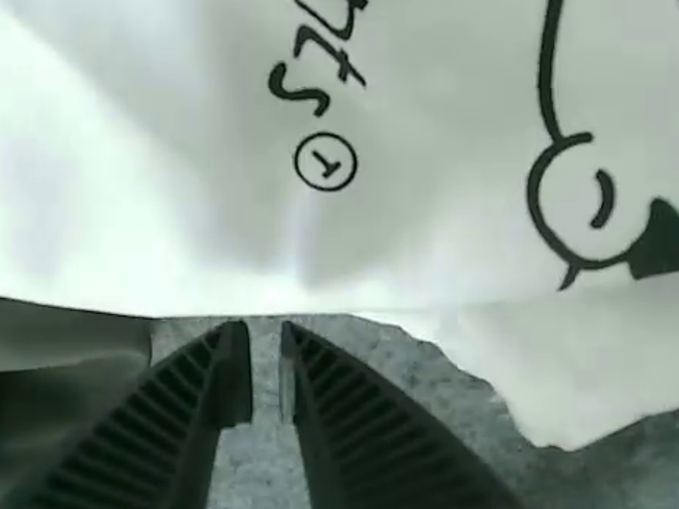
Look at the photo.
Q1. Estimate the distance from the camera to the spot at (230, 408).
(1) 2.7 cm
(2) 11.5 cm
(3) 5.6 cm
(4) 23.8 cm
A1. 2

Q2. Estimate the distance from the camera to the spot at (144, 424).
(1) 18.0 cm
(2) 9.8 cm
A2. 2

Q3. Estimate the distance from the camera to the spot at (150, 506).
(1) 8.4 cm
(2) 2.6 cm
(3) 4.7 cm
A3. 1

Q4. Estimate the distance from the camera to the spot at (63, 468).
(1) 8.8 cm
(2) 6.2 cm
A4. 1

